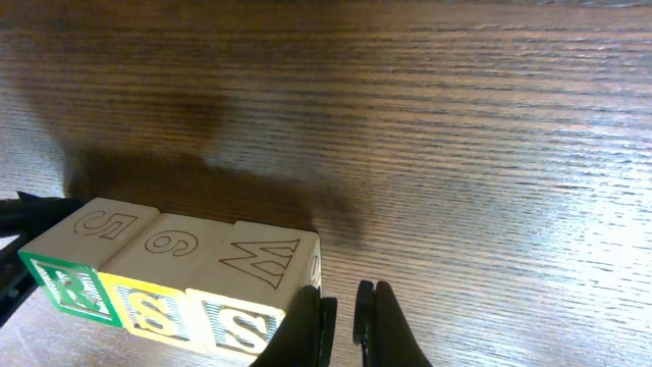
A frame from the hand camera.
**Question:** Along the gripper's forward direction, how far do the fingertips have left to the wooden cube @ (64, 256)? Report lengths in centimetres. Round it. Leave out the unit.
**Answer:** 1

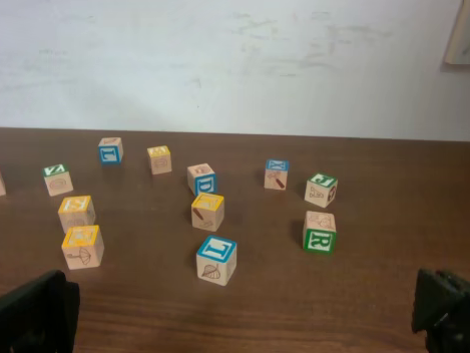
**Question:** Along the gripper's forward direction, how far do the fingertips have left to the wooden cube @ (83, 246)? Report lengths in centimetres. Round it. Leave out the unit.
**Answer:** 18

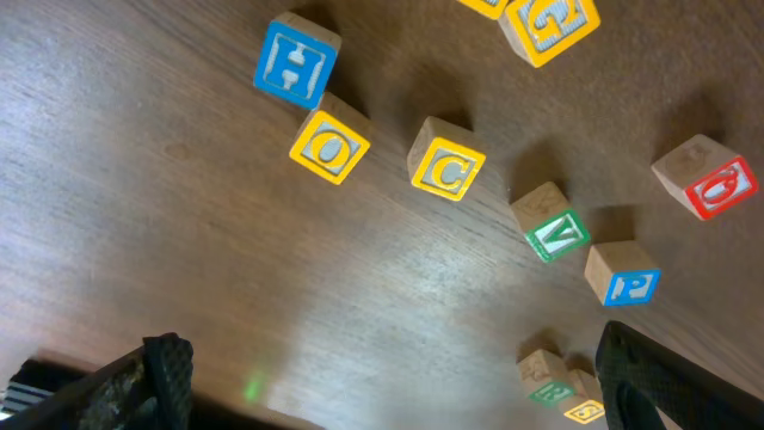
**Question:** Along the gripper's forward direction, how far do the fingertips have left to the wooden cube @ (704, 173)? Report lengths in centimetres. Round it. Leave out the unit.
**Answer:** 12

